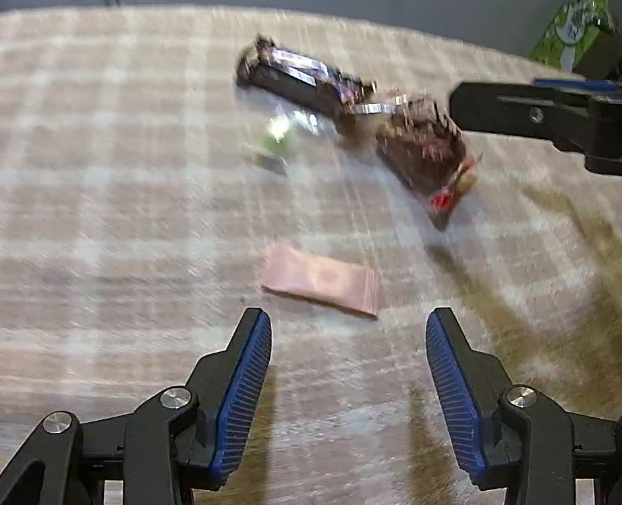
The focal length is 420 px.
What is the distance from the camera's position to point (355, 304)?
0.550 ft

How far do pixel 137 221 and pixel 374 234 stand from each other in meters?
0.11

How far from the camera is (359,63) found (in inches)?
10.48

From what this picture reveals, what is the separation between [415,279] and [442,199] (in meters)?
0.04

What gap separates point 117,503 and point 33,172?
14.5cm

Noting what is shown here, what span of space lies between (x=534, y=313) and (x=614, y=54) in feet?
3.02

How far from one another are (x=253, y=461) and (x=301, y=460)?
1.6cm

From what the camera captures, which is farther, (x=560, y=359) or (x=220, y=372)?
(x=560, y=359)

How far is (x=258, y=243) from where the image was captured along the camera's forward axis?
0.573 ft

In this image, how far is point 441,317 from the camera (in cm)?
10.8

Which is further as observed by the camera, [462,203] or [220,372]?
[462,203]

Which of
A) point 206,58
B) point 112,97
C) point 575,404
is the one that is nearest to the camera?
point 575,404

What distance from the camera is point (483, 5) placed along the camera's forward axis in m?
0.68

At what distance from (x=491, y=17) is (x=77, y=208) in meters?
0.87

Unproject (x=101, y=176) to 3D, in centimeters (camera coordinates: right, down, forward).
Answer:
(-9.7, -3.2, 17.1)

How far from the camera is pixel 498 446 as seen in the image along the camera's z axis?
0.07 metres

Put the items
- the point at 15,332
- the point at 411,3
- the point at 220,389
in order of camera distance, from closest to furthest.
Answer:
the point at 220,389 < the point at 15,332 < the point at 411,3

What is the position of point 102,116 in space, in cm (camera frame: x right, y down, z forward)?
(-11.0, -6.7, 18.8)

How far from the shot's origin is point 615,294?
0.681ft

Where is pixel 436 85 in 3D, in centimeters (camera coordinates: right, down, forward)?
(9.1, -12.2, 27.6)

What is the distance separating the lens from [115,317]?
0.14 m

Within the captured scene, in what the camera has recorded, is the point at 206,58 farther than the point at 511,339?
Yes

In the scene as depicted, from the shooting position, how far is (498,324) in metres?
0.18
